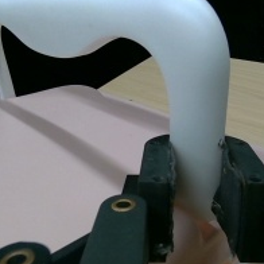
The spot at x=136, y=70 vs the upright handle located at x=187, y=81: is the first one farther from the camera? Reply YES or NO.
=> YES
The spot at x=253, y=237 vs the spot at x=182, y=196: is the first one farther from the camera? Reply YES or NO.
=> NO
The spot at x=146, y=2 vs the spot at x=245, y=43: is the first one farther from the camera? Reply YES or NO.
=> NO
